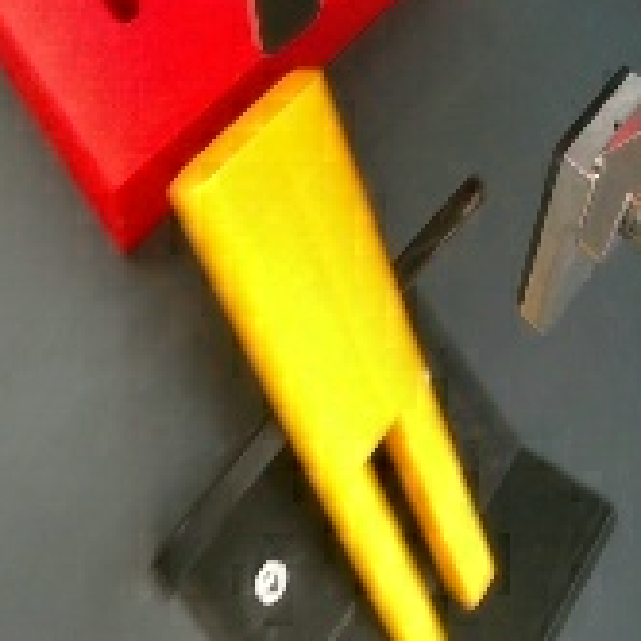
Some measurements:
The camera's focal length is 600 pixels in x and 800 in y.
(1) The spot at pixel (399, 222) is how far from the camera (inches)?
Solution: 9.9
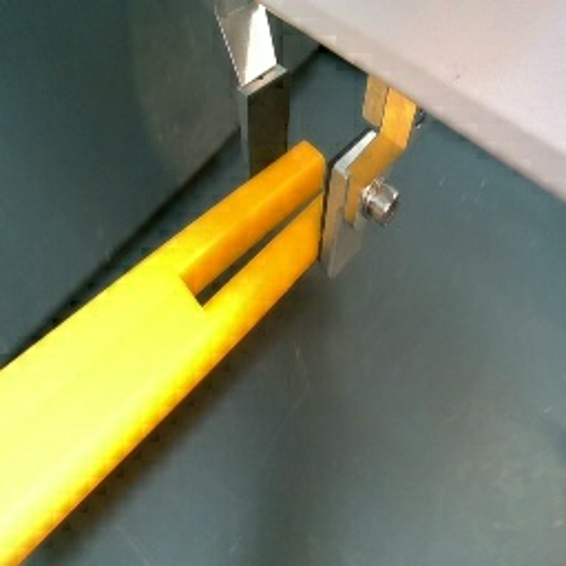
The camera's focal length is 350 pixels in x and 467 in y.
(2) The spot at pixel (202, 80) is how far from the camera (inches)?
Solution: 7.5
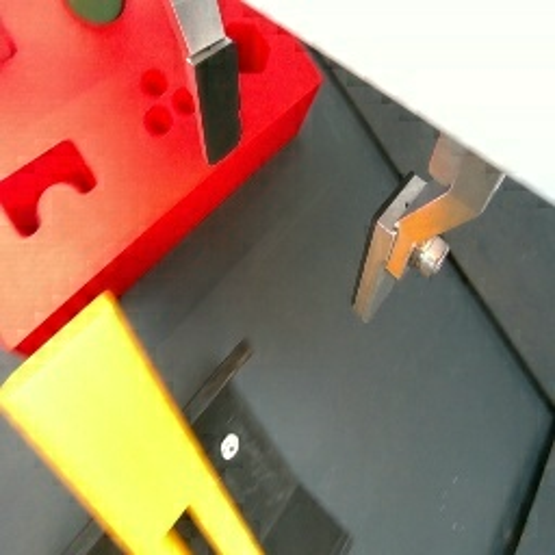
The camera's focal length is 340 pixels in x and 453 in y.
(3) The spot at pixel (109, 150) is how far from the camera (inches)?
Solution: 7.3
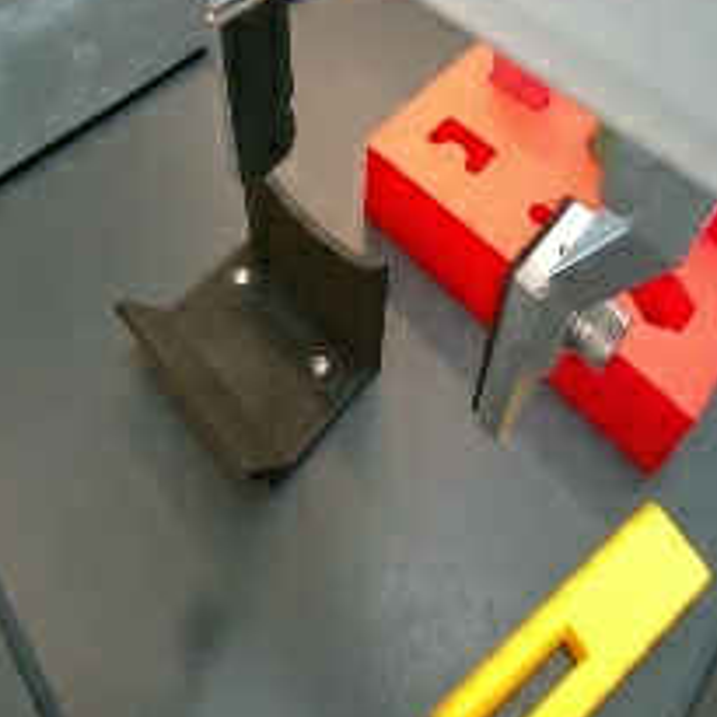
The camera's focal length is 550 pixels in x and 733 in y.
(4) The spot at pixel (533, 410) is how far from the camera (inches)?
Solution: 13.2
